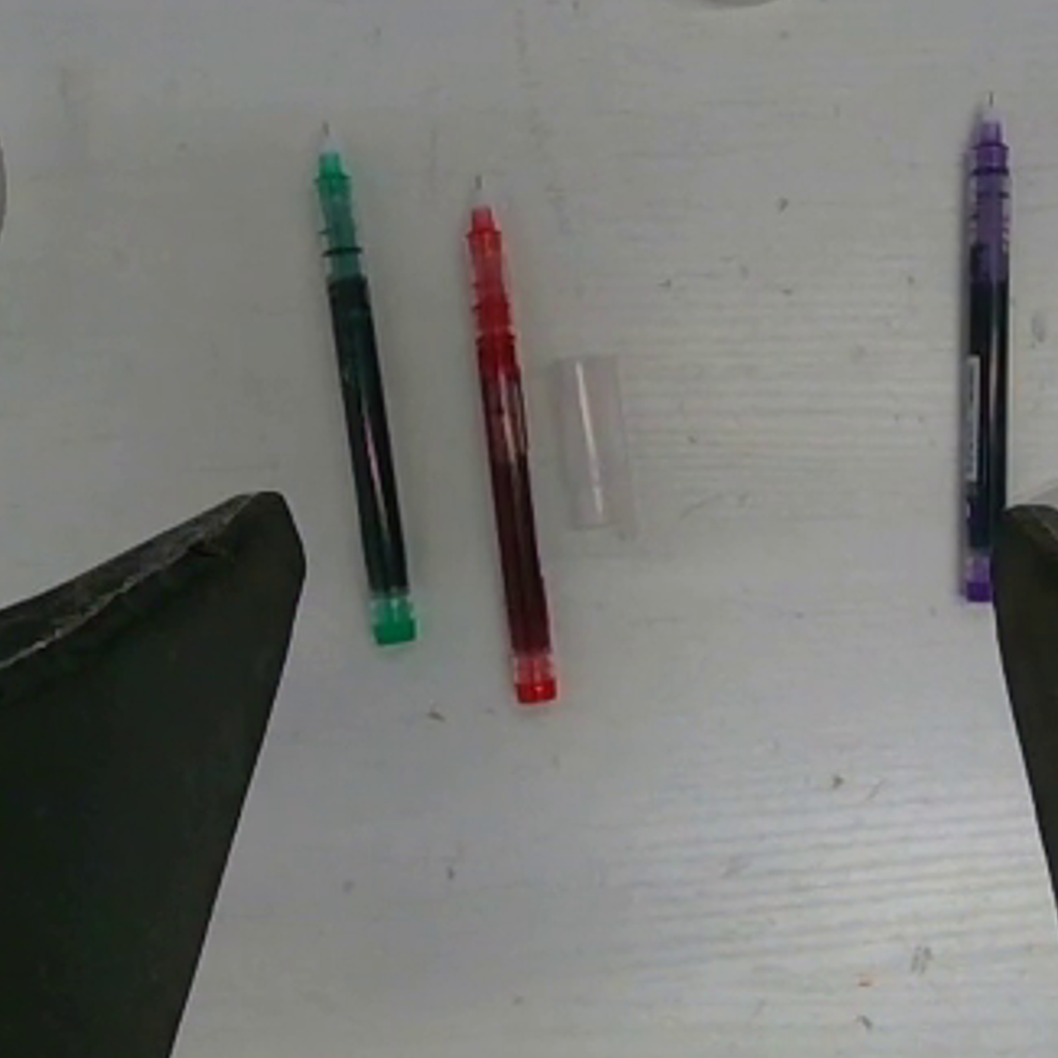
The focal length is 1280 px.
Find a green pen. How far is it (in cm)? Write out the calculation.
Location: (395, 626)
Opposite edges: (327, 128), (396, 641)
Apparent size = √((396 - 327)² + (641 - 128)²) = 518 px
True size ≈ 12.3 cm
Distance = focal length · true size / apparent size = 1280 · 12.3 / 518 = 30.4 cm
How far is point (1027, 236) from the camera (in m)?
0.313
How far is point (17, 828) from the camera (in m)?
0.091
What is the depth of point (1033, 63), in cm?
31.7
